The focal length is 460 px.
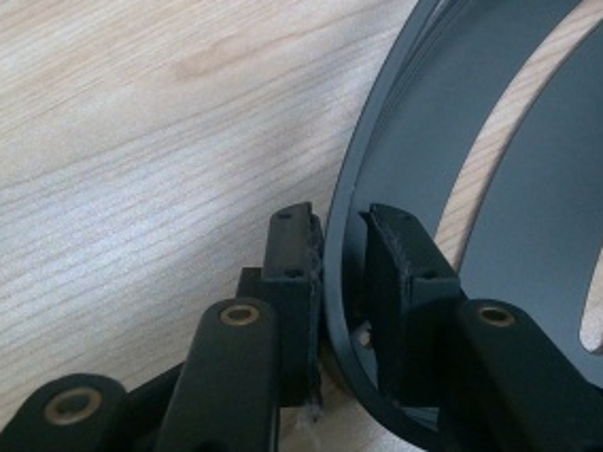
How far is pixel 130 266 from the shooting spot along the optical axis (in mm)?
113

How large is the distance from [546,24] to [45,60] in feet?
0.460

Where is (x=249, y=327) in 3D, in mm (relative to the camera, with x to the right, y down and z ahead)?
(-8, 15, 67)

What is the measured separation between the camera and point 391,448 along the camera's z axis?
106mm

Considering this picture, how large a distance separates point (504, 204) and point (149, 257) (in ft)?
0.299

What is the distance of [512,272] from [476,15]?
7.3 cm

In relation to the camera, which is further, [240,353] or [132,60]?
[132,60]

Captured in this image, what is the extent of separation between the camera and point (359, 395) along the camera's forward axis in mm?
82

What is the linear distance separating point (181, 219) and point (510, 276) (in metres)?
0.084

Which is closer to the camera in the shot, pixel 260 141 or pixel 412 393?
pixel 412 393

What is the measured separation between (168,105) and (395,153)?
2.40 inches

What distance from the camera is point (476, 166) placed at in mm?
121

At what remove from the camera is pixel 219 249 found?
11.5 centimetres

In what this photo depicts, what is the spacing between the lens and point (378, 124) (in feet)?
0.375

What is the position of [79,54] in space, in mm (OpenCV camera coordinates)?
(-61, -47, 125)

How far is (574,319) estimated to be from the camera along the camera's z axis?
0.372 ft

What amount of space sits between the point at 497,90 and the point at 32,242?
0.420 ft

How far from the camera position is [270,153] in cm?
12.1

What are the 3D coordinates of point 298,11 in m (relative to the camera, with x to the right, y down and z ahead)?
(-0.001, -0.061, 0.130)

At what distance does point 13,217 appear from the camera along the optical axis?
11.5cm

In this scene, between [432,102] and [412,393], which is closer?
[412,393]
